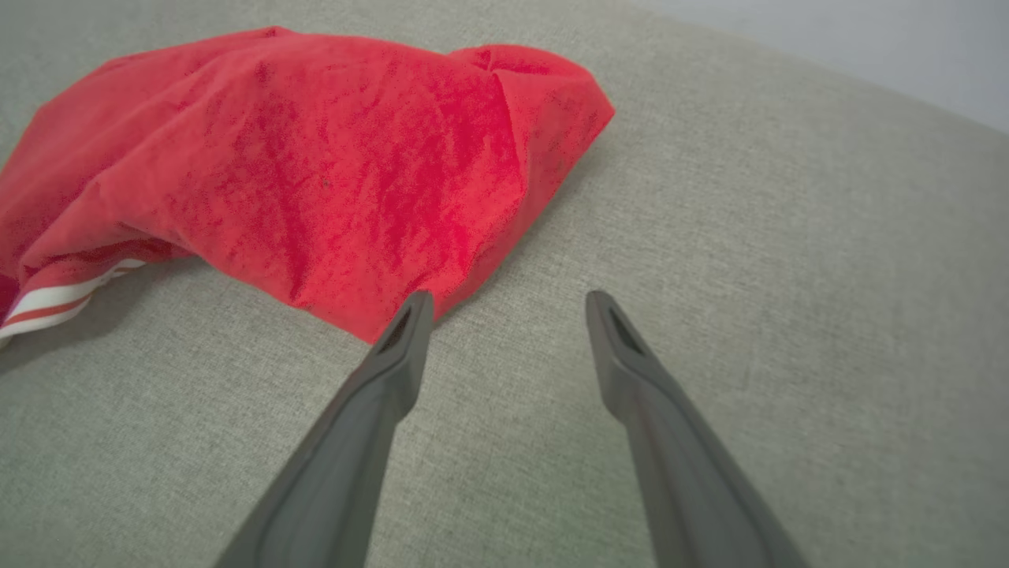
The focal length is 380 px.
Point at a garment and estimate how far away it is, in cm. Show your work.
Position in the image: (348, 164)
Edge pixels: (304, 308), (307, 35)
Span in pixels = √((307 − 304)² + (308 − 35)²) = 273 px
Real span ≈ 10.5 cm
Distance from the camera = focal length × real span ÷ span in pixels = 380 × 10.5 ÷ 273 = 14.6 cm
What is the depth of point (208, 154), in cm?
12.5
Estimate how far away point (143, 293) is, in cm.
16.7
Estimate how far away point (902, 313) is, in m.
0.17
